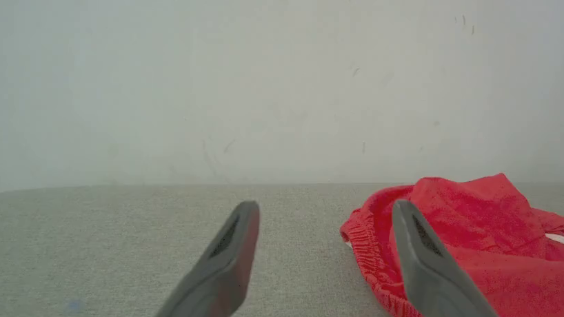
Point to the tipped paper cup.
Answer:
The camera can't see the tipped paper cup from here.
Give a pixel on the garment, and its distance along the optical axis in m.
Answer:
column 560, row 295, 0.21 m
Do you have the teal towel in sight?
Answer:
No
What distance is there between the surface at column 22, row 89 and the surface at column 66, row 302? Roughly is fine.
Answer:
0.42 m
